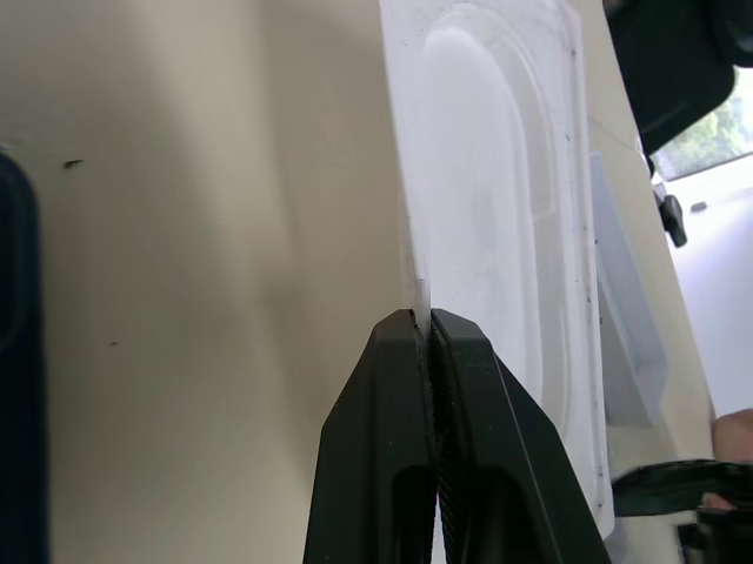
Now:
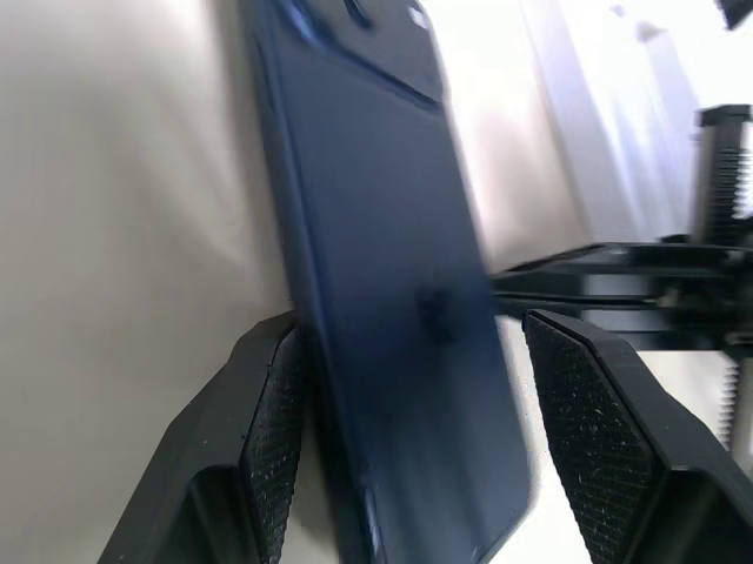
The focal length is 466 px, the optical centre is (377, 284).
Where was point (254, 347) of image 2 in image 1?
on the gripper
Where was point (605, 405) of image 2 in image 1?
on the gripper
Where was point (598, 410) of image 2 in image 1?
on the gripper
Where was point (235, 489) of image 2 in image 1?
on the gripper
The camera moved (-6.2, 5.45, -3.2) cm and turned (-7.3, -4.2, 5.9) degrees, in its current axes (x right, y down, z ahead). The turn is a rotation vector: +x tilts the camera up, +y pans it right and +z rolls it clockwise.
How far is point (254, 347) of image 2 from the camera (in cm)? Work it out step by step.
In image 1: it moves with the camera, so can't triangulate
Depth ~ 7.8 cm
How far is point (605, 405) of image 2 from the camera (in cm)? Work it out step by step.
In image 1: it moves with the camera, so can't triangulate
Depth ~ 6.9 cm
